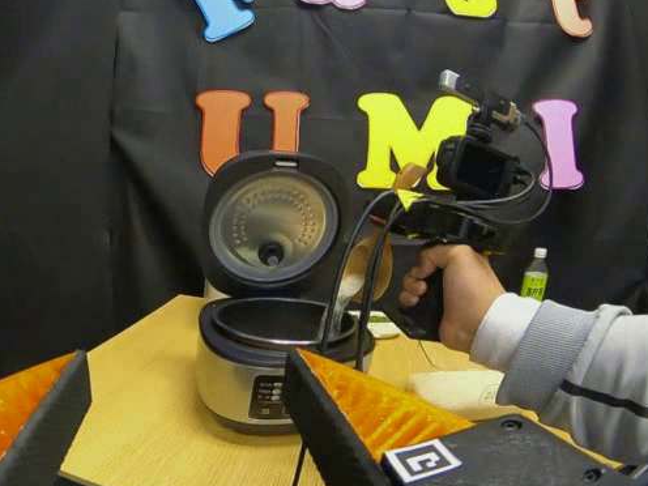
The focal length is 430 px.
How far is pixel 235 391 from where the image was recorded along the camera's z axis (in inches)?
18.72

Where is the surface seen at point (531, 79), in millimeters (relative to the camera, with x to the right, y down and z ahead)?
(699, -526, 1115)

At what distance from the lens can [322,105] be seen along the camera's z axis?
114.3 cm

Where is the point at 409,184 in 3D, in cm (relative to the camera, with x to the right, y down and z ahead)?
(8.3, -5.9, 39.0)

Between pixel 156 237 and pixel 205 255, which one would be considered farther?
pixel 156 237

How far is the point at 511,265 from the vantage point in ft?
3.882

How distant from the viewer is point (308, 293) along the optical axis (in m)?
0.685

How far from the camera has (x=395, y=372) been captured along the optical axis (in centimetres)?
76.1

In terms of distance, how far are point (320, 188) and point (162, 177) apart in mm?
670

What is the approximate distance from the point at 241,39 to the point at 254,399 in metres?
1.103

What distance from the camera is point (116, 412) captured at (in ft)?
1.675

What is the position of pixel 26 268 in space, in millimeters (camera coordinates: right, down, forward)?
(-733, 105, 856)

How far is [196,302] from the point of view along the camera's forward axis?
3.536 ft

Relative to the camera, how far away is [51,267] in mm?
932

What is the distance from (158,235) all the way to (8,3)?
2.794ft

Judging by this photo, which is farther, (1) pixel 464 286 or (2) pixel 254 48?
(2) pixel 254 48

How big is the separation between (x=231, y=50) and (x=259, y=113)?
0.794 feet

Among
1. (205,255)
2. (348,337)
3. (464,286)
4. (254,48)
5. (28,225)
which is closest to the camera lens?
(464,286)

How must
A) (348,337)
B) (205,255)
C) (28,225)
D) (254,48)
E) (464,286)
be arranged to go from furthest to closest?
(254,48) > (28,225) > (205,255) > (348,337) > (464,286)

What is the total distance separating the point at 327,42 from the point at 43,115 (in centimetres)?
84.9

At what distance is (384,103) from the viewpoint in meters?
1.152

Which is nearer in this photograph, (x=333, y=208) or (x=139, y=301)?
(x=333, y=208)

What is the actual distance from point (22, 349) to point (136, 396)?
0.588 meters
